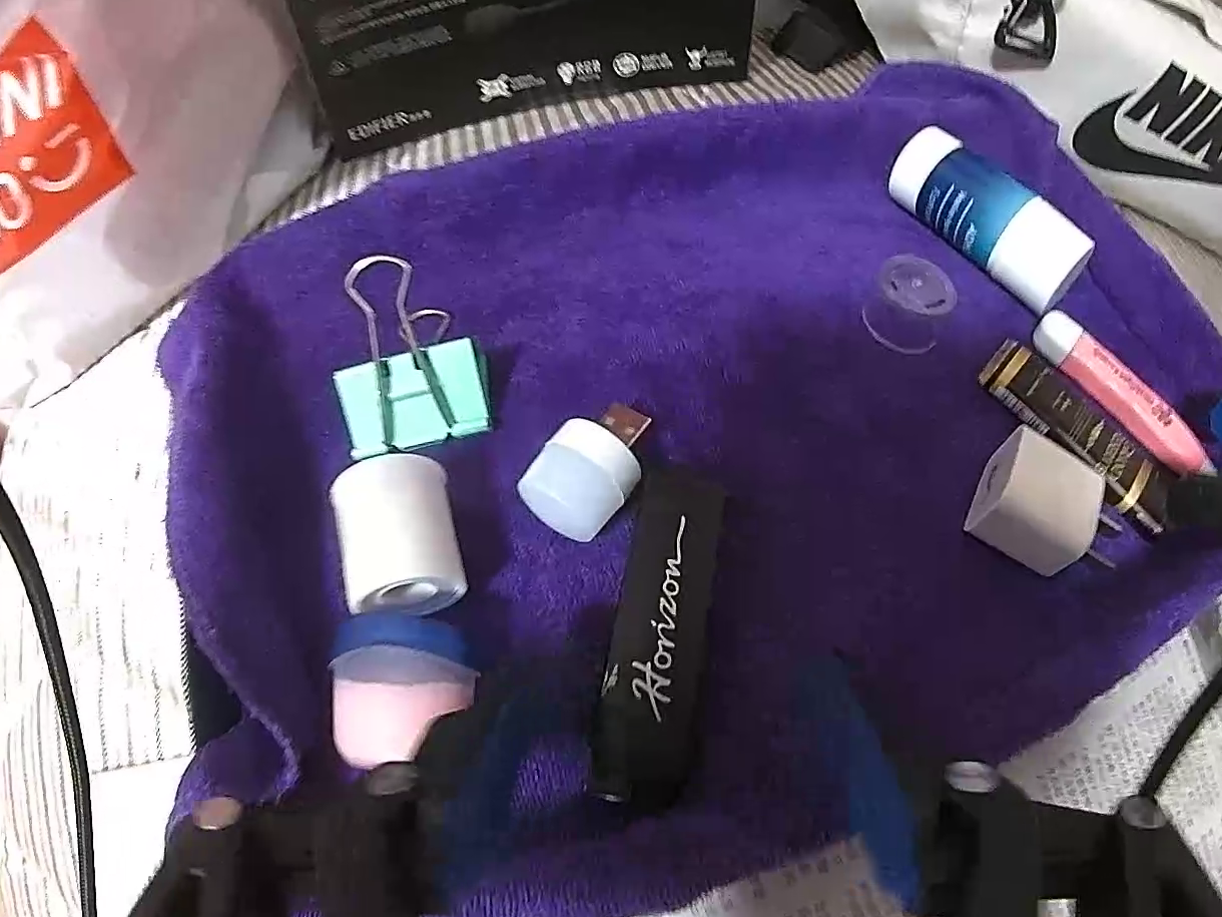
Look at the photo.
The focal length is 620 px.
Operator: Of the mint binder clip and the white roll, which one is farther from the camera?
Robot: The mint binder clip.
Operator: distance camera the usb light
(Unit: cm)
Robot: 13.9 centimetres.
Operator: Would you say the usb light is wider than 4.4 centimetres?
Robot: No.
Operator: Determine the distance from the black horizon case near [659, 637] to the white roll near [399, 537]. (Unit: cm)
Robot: 6.2 centimetres.
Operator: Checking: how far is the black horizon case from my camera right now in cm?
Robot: 13.2 centimetres.
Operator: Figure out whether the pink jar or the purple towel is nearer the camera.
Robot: The pink jar.
